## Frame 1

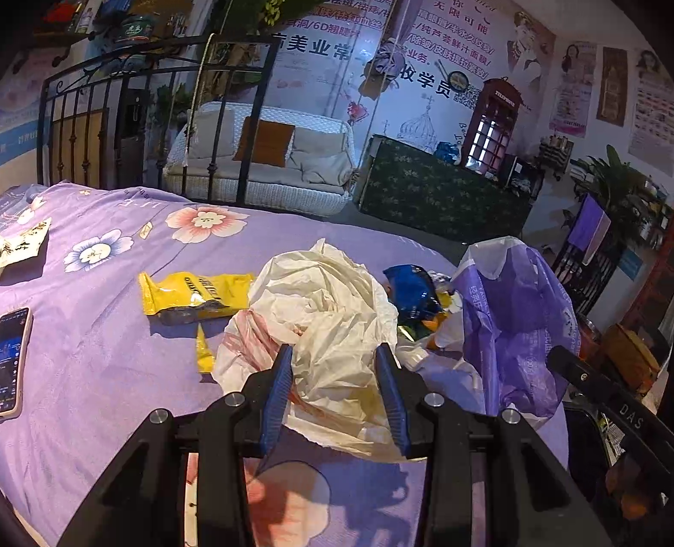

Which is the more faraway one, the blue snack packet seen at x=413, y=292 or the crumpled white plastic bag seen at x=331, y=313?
the blue snack packet
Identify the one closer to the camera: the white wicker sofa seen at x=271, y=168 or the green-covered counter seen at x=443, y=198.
the white wicker sofa
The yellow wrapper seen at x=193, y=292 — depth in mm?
~233 mm
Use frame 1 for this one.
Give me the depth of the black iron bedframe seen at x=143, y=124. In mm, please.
~1132 mm
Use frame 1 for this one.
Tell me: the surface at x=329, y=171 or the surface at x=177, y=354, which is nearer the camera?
the surface at x=177, y=354
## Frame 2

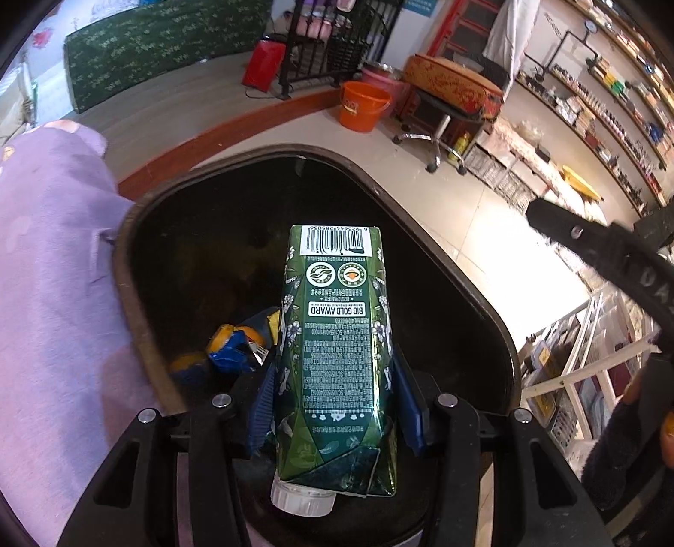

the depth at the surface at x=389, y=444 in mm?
~81 mm
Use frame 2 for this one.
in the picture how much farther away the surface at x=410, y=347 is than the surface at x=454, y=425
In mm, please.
~186 mm
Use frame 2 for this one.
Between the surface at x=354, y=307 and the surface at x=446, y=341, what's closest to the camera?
the surface at x=354, y=307
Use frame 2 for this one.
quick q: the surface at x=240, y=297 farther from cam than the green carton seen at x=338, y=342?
yes
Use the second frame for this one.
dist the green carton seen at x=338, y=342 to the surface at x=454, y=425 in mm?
~52 mm
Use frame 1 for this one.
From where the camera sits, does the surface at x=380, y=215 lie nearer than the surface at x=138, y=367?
no
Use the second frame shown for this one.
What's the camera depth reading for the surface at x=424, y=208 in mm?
~1156 mm
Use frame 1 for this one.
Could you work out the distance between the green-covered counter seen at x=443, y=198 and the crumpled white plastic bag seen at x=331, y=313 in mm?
~2480 mm
